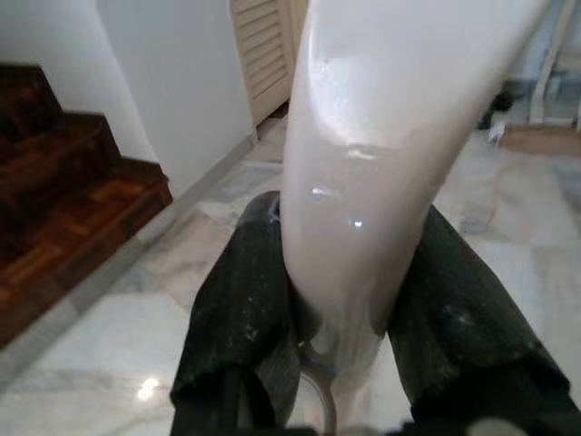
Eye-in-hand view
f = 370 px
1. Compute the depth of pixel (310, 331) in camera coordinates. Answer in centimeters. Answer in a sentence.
The z-distance from the camera to pixel (310, 331) is 6.7 centimeters.
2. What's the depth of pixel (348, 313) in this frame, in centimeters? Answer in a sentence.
The estimated depth of pixel (348, 313) from the camera is 6.2 centimeters.
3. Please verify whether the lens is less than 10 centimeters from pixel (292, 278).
Yes.
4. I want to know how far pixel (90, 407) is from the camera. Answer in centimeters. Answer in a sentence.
The z-distance from the camera to pixel (90, 407) is 90.8 centimeters.
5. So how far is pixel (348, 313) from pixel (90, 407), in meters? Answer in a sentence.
Pixel (348, 313) and pixel (90, 407) are 1.087 meters apart.
